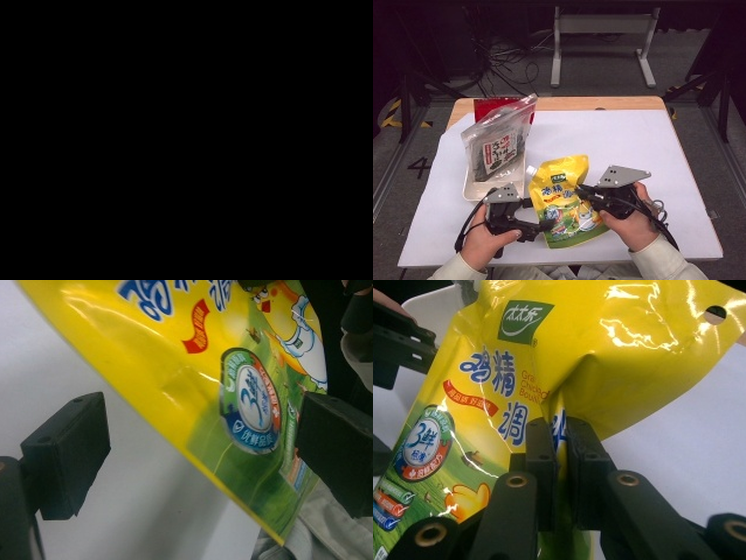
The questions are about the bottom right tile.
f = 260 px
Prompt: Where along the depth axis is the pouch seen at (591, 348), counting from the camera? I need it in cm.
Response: 7.5 centimeters

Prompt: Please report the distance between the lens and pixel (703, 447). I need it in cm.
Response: 27.9 centimeters

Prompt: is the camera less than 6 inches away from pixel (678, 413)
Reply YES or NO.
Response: NO

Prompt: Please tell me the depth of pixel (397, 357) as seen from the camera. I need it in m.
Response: 0.176 meters

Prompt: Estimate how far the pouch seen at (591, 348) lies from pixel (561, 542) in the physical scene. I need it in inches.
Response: 2.3 inches

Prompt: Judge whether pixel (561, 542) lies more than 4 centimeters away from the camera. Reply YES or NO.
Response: YES

